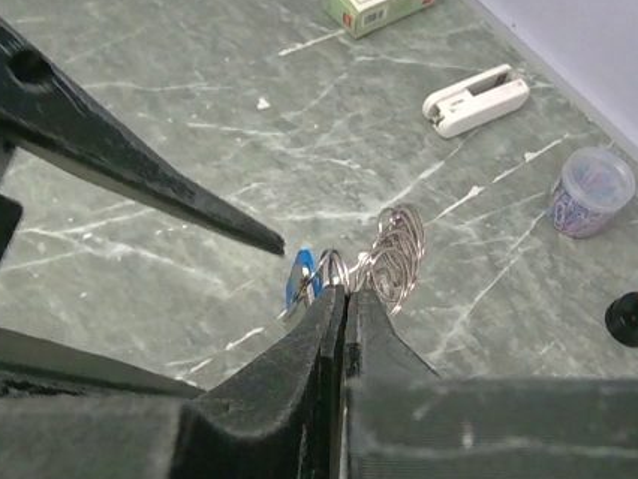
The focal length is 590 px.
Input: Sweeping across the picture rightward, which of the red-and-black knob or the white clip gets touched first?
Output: the white clip
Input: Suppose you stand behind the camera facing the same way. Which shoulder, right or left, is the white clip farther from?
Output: left
